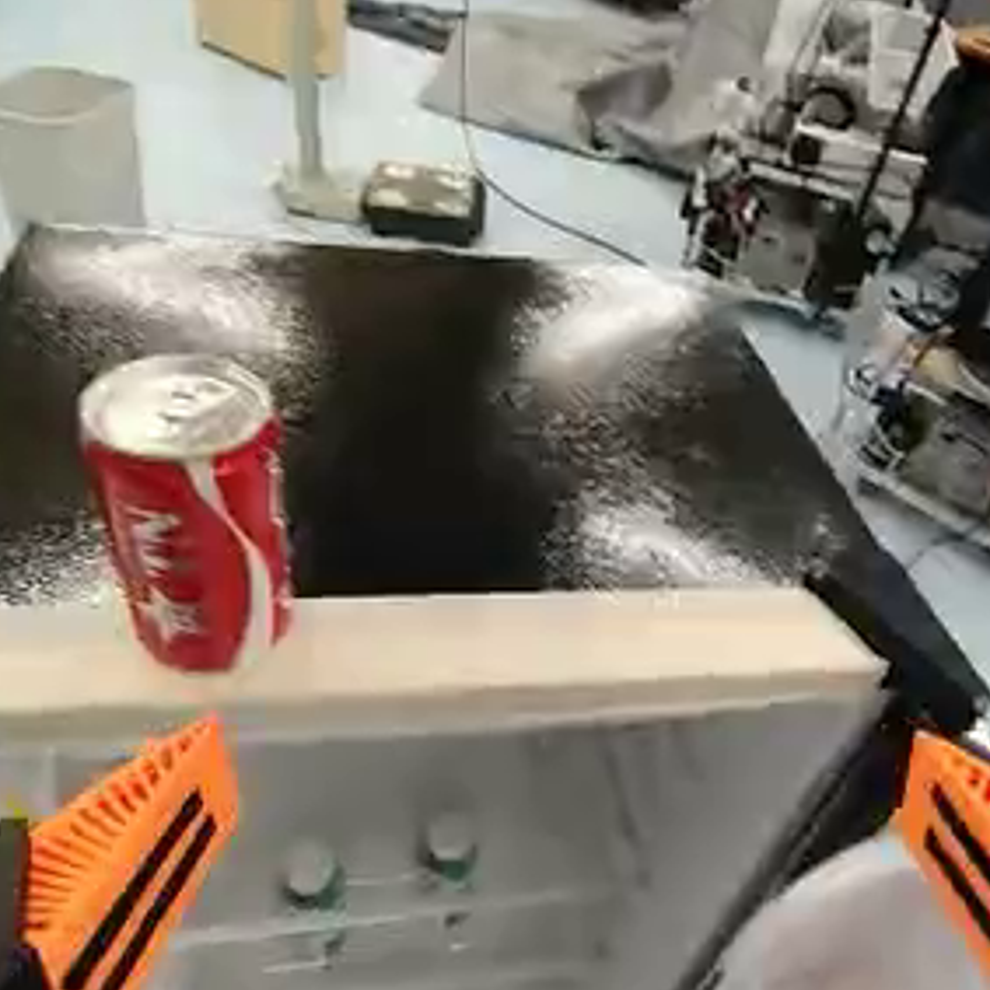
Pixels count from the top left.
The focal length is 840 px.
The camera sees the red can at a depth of 27 cm.
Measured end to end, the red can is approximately 11 cm.
